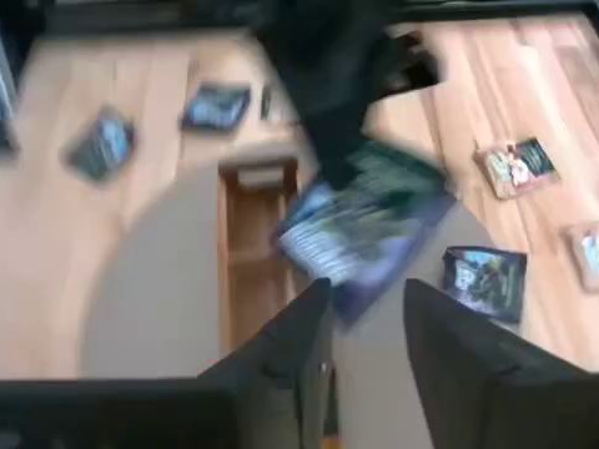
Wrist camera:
The image puts the dark tea sachet at (355, 231) at a depth of 16.9 cm.
